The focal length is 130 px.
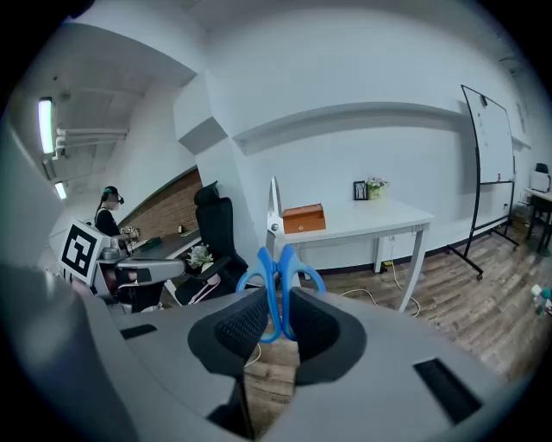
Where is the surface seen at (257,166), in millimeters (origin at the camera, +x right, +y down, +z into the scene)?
(-205, -578, 1293)

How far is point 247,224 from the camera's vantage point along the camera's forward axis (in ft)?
4.159

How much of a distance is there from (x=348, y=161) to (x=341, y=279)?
1278 millimetres

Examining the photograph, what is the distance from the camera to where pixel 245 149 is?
1.258 m

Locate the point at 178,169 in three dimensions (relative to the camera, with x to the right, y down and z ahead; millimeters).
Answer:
(-1277, -676, 1398)

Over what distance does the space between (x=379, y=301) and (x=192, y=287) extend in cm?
178.3

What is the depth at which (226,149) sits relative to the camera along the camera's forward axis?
1089 millimetres

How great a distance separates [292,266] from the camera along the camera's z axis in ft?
0.361

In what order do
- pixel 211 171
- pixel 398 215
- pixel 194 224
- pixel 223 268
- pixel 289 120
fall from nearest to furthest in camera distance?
pixel 398 215
pixel 223 268
pixel 289 120
pixel 211 171
pixel 194 224

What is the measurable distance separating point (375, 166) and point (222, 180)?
4.884 feet

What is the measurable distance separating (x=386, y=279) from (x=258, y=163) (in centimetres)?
189.7

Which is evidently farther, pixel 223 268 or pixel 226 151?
pixel 226 151

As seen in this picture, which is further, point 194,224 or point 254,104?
point 194,224

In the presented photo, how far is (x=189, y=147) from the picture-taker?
1.084 meters

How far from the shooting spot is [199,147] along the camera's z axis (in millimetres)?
1107

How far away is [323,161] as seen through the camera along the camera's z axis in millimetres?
1135

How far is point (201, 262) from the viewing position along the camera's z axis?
43.88 inches

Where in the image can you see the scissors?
(278, 260)
